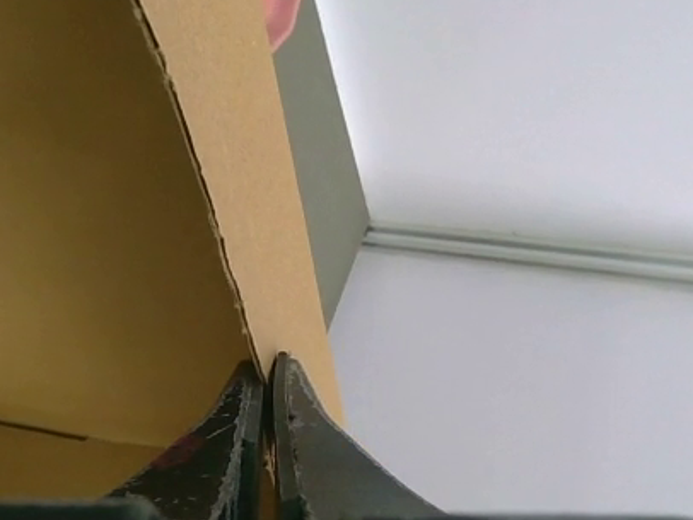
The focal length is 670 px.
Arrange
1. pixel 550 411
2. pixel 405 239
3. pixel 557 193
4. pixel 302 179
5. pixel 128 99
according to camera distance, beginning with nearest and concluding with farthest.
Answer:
pixel 128 99 < pixel 302 179 < pixel 550 411 < pixel 557 193 < pixel 405 239

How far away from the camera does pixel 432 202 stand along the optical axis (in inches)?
32.21

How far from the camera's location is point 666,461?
0.645 meters

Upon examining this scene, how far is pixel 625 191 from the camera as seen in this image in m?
0.725

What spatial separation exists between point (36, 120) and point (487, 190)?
2.152 feet

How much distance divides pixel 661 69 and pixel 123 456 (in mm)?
553

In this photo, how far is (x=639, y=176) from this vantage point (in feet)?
2.305

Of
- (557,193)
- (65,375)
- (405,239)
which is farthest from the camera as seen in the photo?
(405,239)

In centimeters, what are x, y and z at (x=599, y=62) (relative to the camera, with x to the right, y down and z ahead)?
(22.2, -17.4, 61.4)

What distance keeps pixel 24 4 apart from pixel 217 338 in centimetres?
10.8

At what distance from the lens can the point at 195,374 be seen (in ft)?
0.734

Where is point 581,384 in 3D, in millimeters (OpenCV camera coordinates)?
(241, 129, 709)

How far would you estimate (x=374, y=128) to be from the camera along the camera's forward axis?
746mm

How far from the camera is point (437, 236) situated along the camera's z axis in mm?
852

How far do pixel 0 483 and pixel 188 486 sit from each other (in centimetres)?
23.4

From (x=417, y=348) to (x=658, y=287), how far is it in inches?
10.69

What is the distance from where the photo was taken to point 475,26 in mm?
617

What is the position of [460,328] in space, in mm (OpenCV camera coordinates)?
(128, 78, 777)

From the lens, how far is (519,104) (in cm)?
67.2

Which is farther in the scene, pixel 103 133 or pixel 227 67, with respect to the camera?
pixel 103 133

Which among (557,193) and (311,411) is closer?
(311,411)

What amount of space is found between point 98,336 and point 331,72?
1.662ft

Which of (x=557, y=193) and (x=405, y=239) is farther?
(x=405, y=239)
